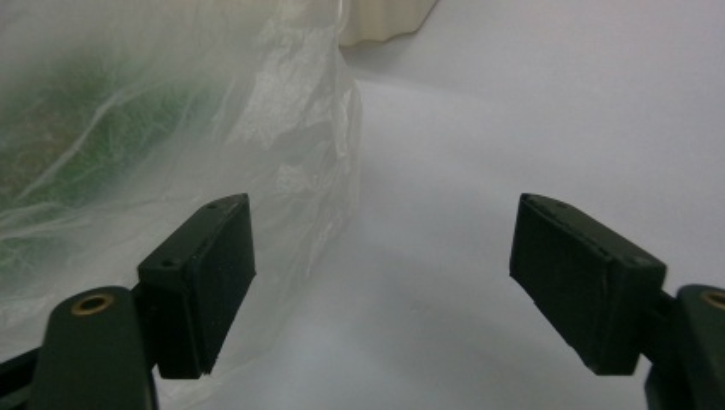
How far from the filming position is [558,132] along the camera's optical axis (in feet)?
0.591

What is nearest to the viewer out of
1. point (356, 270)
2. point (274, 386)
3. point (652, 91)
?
point (274, 386)

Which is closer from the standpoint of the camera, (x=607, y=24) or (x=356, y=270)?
(x=356, y=270)

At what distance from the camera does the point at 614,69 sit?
198mm

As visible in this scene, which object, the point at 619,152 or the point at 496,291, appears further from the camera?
the point at 619,152

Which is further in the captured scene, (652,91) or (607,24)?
(607,24)

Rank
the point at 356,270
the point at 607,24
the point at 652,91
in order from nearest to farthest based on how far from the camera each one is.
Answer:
the point at 356,270, the point at 652,91, the point at 607,24

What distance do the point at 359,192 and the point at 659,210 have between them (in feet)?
0.410

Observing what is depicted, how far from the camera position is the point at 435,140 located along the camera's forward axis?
0.618 ft

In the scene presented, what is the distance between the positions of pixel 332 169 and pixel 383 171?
1.04 inches

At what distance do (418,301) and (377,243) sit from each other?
0.031 metres

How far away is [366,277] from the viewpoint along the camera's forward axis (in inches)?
6.01

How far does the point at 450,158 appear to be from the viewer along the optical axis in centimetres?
18.1

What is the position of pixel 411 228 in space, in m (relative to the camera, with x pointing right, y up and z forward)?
(0.022, -0.010, 0.163)

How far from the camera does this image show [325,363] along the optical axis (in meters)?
0.137

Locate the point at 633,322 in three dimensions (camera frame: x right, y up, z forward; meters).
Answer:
(0.048, -0.021, 0.066)

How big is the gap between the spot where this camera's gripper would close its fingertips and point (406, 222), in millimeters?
53

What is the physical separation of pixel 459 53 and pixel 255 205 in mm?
150

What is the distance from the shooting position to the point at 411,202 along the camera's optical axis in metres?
0.170

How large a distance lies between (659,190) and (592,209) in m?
0.029

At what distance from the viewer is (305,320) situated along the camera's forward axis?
0.482 ft

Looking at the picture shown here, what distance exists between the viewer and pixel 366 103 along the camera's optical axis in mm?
211

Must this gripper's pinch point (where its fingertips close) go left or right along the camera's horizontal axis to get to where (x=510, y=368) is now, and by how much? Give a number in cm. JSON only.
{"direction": "right", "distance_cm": 4.2}

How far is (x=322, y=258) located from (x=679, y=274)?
13.6cm

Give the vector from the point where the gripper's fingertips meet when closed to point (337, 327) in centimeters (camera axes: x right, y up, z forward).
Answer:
(-1.8, -4.1, 3.1)

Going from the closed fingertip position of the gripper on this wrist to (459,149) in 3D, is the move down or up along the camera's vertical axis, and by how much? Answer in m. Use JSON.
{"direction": "up", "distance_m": 0.034}

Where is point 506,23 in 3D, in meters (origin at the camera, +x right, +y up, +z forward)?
(0.092, 0.115, 0.233)
